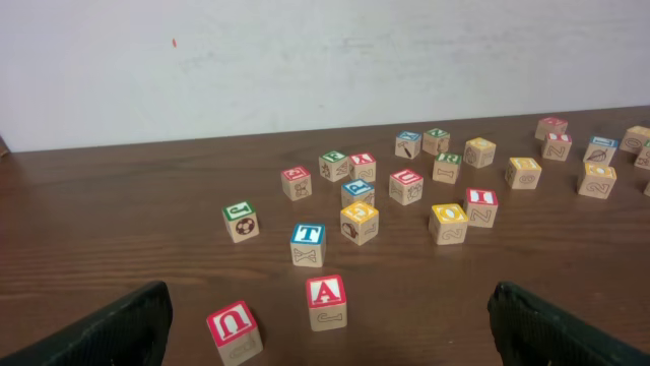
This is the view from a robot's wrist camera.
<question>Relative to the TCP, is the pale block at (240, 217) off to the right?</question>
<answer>No</answer>
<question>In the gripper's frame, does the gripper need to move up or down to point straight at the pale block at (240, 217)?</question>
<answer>down</answer>
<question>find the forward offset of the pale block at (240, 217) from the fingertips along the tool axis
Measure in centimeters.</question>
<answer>22.8</answer>
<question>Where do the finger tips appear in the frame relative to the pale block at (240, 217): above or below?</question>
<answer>Below</answer>
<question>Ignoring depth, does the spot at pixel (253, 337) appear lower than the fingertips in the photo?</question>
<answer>Yes</answer>
